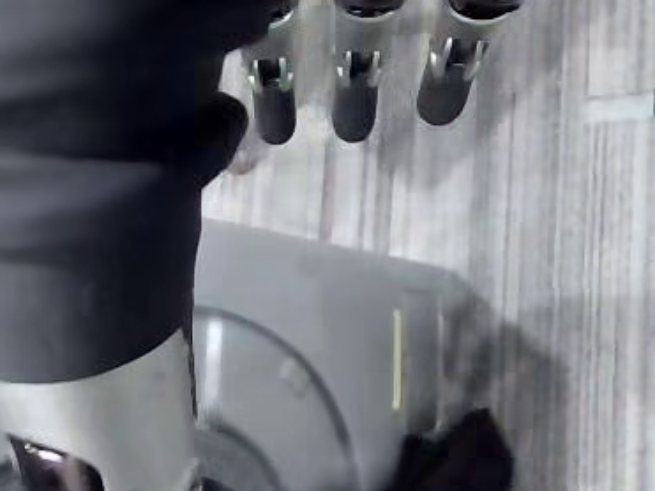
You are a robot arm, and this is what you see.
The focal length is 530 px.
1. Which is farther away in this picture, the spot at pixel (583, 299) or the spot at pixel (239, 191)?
spot at pixel (239, 191)
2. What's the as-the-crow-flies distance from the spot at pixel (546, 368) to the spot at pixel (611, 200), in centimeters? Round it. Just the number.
18
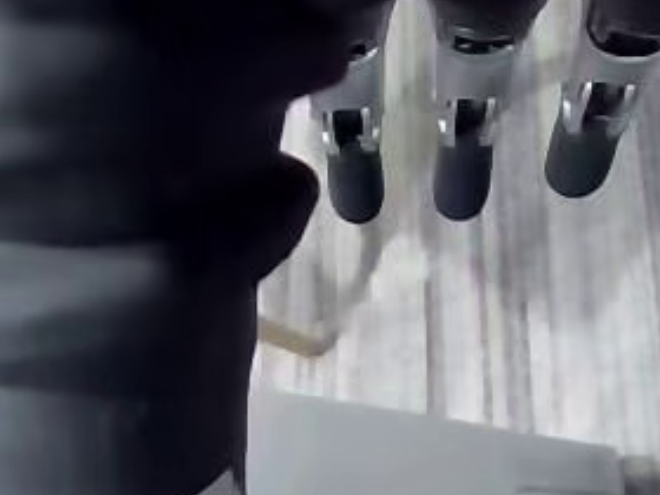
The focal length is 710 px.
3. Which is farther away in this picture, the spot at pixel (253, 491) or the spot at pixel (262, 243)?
spot at pixel (253, 491)
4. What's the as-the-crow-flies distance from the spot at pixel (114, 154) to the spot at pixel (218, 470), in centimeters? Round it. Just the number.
3
